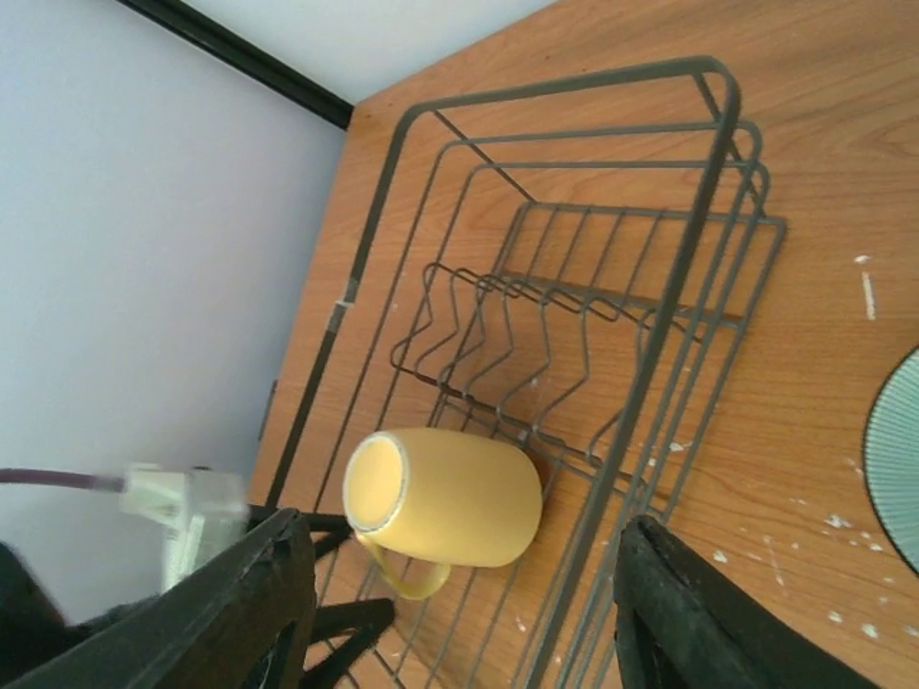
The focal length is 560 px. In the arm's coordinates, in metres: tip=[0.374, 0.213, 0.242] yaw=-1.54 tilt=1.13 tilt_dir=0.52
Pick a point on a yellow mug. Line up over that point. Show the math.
Yellow mug: pixel (438, 495)
Where the gripper would land: (851, 575)
Offset right in the image ≈ -0.160 m
Offset up in the image ≈ 0.044 m
Image right, in the arm's axes = (cos(yaw), sin(yaw)) = (cos(-1.54), sin(-1.54)) = (0.031, -1.000)
Image up, in the arm's axes = (-sin(yaw), cos(yaw)) = (1.000, 0.031)
Move = offset right · image right + offset up · image up = -0.160 · (0.031, -1.000) + 0.044 · (1.000, 0.031) = (0.039, 0.161) m
Target = tip + move = (0.374, 0.213) + (0.039, 0.161) = (0.413, 0.374) m
Length of the move = √(0.039² + 0.161²) = 0.166 m
Lined up to begin with (within 0.02 m)? 0.166 ≥ 0.02, so no
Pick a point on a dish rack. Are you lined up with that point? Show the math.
Dish rack: pixel (589, 240)
Where the gripper would land: (851, 575)
Offset right in the image ≈ -0.102 m
Offset up in the image ≈ 0.224 m
Image right, in the arm's axes = (cos(yaw), sin(yaw)) = (cos(-1.54), sin(-1.54)) = (0.031, -1.000)
Image up, in the arm's axes = (-sin(yaw), cos(yaw)) = (1.000, 0.031)
Move = offset right · image right + offset up · image up = -0.102 · (0.031, -1.000) + 0.224 · (1.000, 0.031) = (0.221, 0.109) m
Target = tip + move = (0.374, 0.213) + (0.221, 0.109) = (0.595, 0.322) m
Length of the move = √(0.221² + 0.109²) = 0.246 m
Lined up (within 0.02 m)? 0.246 ≥ 0.02, so no
